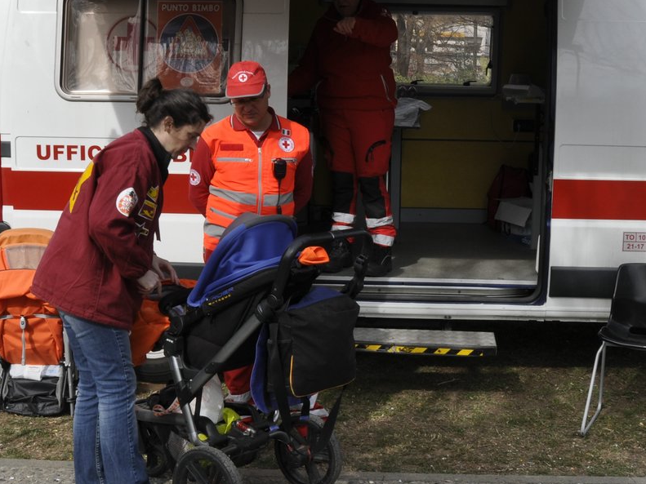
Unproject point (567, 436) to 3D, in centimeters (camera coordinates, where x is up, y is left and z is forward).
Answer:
(-102, -129, 554)

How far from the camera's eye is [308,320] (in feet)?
13.5

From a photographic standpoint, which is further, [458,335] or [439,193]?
[439,193]

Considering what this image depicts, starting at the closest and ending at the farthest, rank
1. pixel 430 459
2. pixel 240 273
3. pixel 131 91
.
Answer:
pixel 240 273 < pixel 430 459 < pixel 131 91

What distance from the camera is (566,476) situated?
494 centimetres

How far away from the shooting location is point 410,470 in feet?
16.6

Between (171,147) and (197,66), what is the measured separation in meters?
2.10

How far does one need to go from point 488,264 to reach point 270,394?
2.98 metres

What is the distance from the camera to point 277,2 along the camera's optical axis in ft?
19.7

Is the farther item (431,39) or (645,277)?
(431,39)

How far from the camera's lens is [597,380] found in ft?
21.4

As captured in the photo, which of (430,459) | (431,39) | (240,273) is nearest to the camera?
(240,273)

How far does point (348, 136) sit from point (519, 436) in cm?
213

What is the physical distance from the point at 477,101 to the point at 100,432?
17.0 feet

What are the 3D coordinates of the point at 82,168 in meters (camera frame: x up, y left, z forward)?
(0.42, 1.37, 6.13)

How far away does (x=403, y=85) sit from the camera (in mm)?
8495

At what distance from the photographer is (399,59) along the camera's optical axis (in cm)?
812

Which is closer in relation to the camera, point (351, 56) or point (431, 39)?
point (351, 56)

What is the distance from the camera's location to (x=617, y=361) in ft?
22.4

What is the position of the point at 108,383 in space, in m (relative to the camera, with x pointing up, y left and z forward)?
(-0.55, 0.83, 4.20)

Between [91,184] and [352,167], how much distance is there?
2.70 metres

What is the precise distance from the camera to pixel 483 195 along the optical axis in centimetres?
869

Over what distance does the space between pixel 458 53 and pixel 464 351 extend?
11.2 ft
